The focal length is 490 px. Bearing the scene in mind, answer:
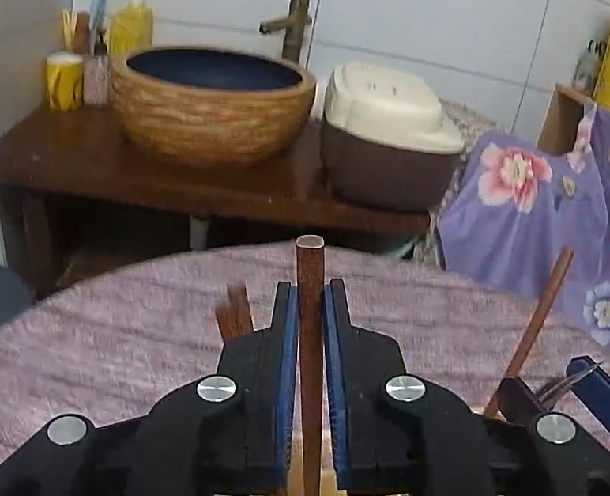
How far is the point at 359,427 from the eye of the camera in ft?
0.26

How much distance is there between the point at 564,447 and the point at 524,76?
130.2 centimetres

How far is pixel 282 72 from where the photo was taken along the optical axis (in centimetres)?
95.1

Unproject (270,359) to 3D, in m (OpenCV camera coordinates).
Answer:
(-0.007, 0.023, 0.096)

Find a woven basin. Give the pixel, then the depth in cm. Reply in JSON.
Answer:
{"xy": [212, 104], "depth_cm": 69.9}

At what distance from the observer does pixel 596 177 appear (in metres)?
0.96

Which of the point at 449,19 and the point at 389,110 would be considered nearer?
the point at 389,110

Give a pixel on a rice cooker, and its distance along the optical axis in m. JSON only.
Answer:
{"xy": [389, 140], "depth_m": 0.689}

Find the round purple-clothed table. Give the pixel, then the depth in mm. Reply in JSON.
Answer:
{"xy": [89, 354], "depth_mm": 423}

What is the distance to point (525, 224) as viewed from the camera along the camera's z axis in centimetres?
77.7

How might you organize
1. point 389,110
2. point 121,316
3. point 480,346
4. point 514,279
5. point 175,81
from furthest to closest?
point 175,81 → point 514,279 → point 389,110 → point 480,346 → point 121,316

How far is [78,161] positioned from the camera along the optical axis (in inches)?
29.23

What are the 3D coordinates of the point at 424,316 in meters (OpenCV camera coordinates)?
(0.140, 0.083, 0.560)

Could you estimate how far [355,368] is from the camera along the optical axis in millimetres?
95

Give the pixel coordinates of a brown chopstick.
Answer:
[310, 401]

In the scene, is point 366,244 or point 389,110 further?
point 366,244

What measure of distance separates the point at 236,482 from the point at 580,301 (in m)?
0.99

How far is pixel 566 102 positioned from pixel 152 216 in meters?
1.12

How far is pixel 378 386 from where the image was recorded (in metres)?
0.09

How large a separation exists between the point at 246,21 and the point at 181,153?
457mm

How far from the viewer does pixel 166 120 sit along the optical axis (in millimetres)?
717
